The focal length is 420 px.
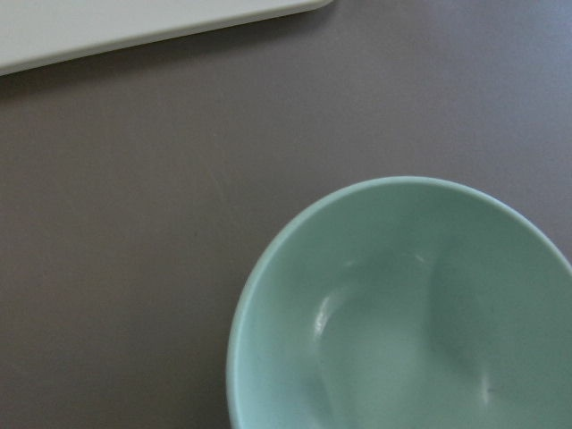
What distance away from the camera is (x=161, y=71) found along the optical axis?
22.2 centimetres

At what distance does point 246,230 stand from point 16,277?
105 mm

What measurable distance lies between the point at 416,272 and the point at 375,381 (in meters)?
0.054

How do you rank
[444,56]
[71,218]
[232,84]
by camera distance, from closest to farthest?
[71,218] → [232,84] → [444,56]

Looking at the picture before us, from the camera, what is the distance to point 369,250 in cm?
19.6

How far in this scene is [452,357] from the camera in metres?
0.197

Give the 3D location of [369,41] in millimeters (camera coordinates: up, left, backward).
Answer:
(103, -49, -244)

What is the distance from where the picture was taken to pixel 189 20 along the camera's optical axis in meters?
0.229

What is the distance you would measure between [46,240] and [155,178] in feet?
0.185

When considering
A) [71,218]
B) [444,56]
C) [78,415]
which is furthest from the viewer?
[444,56]

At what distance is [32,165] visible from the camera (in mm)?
200

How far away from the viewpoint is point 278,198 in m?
0.212

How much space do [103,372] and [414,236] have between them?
152 mm

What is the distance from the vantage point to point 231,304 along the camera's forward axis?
19.5 centimetres

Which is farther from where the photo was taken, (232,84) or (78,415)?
(232,84)

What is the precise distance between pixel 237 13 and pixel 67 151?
0.118 m

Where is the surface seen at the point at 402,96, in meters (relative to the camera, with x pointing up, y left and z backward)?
(0.069, -0.066, -0.237)

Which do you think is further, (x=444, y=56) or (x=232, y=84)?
(x=444, y=56)

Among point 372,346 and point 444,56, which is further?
point 444,56

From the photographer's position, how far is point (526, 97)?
248 millimetres

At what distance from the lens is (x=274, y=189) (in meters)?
0.213

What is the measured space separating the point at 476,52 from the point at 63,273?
10.21 inches

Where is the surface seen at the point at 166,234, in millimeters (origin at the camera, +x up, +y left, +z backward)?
(-8, 57, -200)
